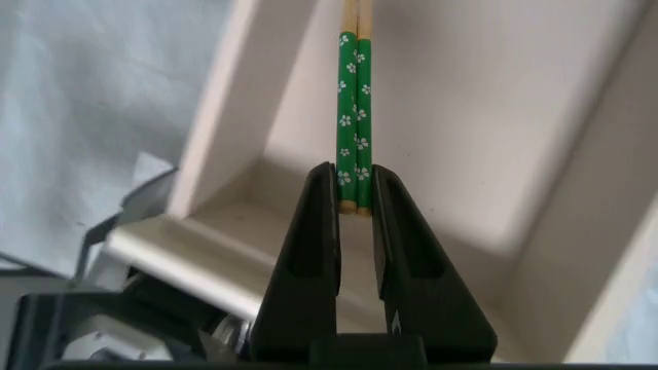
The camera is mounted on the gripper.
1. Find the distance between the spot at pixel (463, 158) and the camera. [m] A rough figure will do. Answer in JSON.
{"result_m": 0.38}
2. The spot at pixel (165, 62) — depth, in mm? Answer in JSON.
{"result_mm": 815}
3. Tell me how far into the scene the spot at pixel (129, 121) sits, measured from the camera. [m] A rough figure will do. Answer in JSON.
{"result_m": 0.85}
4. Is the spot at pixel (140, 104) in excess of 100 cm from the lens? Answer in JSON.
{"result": false}
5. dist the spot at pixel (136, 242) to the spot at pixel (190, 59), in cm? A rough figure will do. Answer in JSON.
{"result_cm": 66}
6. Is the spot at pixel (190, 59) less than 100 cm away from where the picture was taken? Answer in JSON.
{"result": true}
